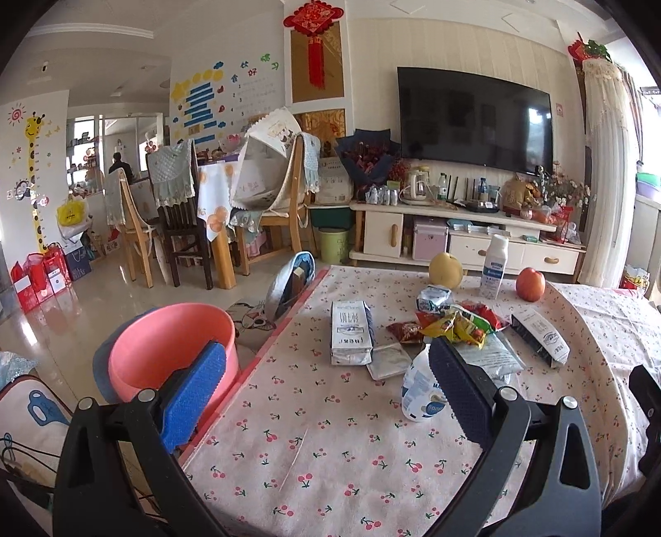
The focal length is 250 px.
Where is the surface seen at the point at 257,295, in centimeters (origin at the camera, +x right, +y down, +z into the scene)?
(-40.7, 15.3, 146.2)

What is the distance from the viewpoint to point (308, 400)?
0.28 m

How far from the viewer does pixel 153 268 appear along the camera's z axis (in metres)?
1.90

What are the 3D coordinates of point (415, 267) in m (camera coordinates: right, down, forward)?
(0.578, -0.018, 1.583)

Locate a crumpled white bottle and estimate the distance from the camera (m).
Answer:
[419, 390], 0.229 m

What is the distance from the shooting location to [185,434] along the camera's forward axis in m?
0.07

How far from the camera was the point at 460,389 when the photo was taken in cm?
7.8

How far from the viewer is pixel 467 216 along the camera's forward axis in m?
1.37

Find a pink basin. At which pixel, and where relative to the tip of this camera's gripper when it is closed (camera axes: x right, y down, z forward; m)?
(165, 343), offset (-0.290, 0.098, 0.247)

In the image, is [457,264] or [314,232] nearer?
[457,264]

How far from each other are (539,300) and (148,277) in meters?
2.14

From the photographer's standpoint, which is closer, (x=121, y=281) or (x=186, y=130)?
(x=121, y=281)

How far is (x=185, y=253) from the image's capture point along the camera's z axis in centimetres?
150.8

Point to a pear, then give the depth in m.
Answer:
(445, 271), 0.495 m

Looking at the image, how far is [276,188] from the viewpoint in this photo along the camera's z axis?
4.807 ft

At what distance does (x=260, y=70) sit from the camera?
1.62 metres

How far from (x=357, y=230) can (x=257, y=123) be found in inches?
36.18

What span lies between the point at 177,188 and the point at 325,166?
1.00m

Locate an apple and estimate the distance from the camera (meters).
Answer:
[531,284], 0.425 meters

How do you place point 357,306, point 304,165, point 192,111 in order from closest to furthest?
point 357,306 < point 304,165 < point 192,111

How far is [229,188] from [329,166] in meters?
0.72

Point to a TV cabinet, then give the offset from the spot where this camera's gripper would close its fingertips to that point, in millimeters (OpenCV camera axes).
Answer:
(467, 240), offset (875, -219, 1266)

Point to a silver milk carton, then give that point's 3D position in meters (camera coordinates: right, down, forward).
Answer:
(350,333), at (0.033, 0.088, 0.344)
